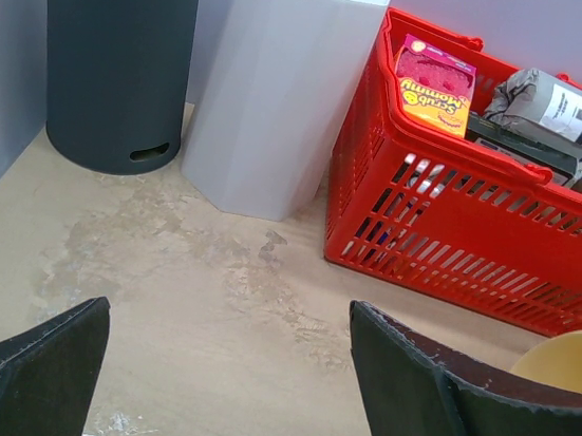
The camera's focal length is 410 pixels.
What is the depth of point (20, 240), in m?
0.451
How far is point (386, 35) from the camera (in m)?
0.495
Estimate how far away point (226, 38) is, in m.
0.460
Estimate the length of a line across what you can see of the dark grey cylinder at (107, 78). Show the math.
Real span ≈ 16.6 cm
Edge pixels: (48, 78), (187, 79)
Span in the image = √((187 − 48)² + (79 − 78)²) = 139 px
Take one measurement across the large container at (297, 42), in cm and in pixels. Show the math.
Real span ≈ 16.6 cm
Edge pixels: (213, 66), (346, 112)
Span in the image = √((346 − 213)² + (112 − 66)²) = 141 px
